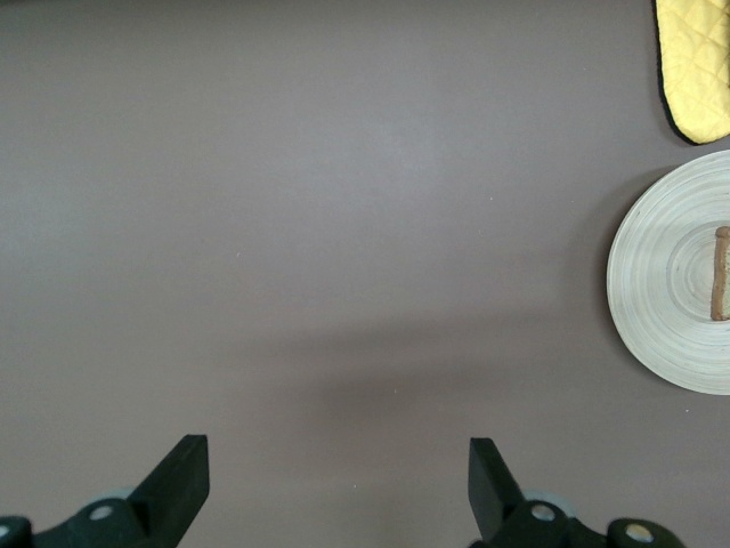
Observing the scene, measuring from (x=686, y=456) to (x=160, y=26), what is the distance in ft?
2.89

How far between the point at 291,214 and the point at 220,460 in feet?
1.16

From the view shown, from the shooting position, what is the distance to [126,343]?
59.8cm

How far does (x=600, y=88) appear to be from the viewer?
0.54m

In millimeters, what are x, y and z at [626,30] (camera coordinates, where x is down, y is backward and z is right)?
(-300, -529, 312)

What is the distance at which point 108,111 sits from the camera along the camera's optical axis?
56.5 centimetres

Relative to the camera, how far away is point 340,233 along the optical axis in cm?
56.9

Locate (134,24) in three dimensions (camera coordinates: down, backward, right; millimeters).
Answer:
(-321, -552, -296)

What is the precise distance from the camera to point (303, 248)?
1.881 ft

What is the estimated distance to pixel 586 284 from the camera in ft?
1.85

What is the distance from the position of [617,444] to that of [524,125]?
1.431 feet

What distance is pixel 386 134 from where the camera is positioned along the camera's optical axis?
55.3 centimetres

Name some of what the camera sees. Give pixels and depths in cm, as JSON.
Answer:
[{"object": "plate", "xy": [662, 285], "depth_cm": 55.1}]

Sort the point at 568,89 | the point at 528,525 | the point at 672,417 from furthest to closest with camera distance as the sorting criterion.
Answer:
the point at 672,417, the point at 568,89, the point at 528,525

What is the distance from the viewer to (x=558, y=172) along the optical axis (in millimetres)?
550

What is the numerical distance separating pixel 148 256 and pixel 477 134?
45.4 centimetres

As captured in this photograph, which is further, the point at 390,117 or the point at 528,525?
the point at 390,117

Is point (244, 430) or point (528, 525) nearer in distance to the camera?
point (528, 525)
